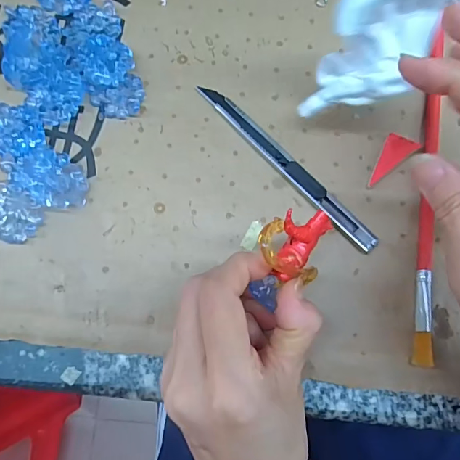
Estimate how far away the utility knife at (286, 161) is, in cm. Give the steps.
Edge pixels: (201, 87), (374, 249)
True span across the line of sight ≈ 13.8 cm
Span in the image = √((374 − 201)² + (249 − 87)²) = 237 px
Focal length ≈ 430 px
Distance = focal length × true span ÷ span in the image = 430 × 13.8 ÷ 237 = 25.0 cm
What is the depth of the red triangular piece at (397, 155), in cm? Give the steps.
Edge pixels: (367, 187), (421, 145)
True span across the line of sight ≈ 4.1 cm
Span in the image = √((421 − 367)² + (187 − 145)²) = 68 px
Distance = focal length × true span ÷ span in the image = 430 × 4.1 ÷ 68 = 25.9 cm
